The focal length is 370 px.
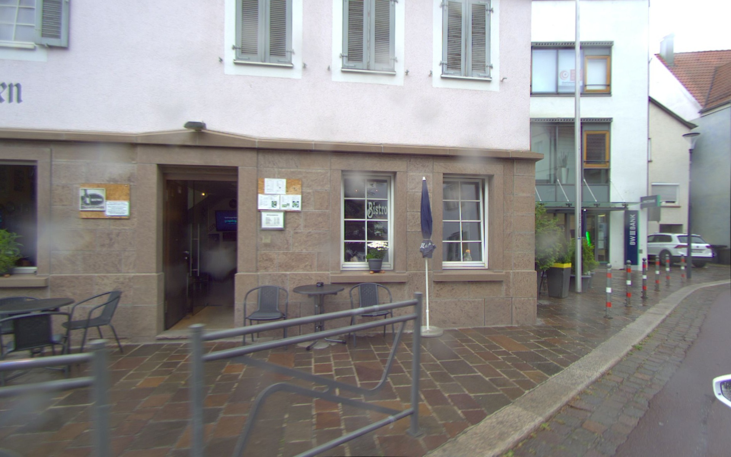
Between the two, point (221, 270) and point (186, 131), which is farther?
point (221, 270)

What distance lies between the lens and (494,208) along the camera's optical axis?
5.90 metres

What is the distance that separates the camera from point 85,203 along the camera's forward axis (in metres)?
5.01

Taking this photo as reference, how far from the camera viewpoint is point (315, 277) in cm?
543

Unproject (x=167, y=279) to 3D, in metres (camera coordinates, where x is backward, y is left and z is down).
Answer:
(-5.56, 2.98, 0.69)

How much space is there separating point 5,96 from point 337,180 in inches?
174

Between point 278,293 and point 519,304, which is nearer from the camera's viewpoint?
point 278,293

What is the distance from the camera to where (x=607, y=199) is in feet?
52.8

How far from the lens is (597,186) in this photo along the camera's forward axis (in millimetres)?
16028

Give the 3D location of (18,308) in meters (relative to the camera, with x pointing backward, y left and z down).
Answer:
(-4.89, 4.56, 0.97)

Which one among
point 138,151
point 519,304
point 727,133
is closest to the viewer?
point 138,151

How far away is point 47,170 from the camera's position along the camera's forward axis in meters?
4.91

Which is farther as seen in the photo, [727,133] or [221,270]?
[727,133]

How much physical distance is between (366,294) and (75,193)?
4.10 meters

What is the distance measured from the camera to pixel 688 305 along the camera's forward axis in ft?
25.3

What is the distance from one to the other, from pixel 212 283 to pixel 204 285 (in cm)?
32

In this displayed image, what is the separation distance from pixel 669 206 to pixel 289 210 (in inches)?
1094

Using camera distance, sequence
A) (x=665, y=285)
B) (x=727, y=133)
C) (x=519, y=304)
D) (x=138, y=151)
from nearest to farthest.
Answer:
(x=138, y=151) < (x=519, y=304) < (x=665, y=285) < (x=727, y=133)

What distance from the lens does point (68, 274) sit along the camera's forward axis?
495cm

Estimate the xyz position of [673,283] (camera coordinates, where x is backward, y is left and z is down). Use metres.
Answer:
(-10.83, -8.81, 1.46)

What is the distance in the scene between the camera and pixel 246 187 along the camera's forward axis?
17.4ft

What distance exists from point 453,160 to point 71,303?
223 inches

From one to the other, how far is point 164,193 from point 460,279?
4559 mm
